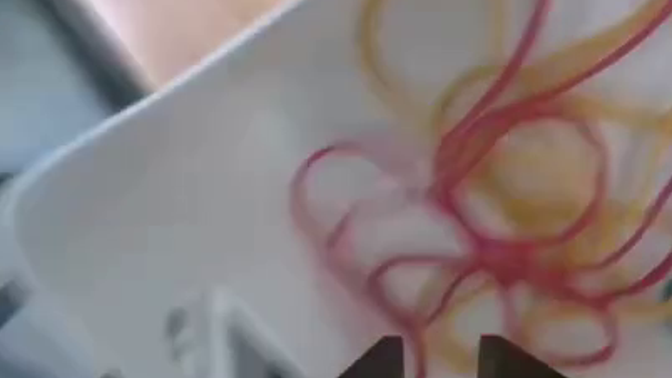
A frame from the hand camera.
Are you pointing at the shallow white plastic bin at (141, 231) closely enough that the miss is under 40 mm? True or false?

false

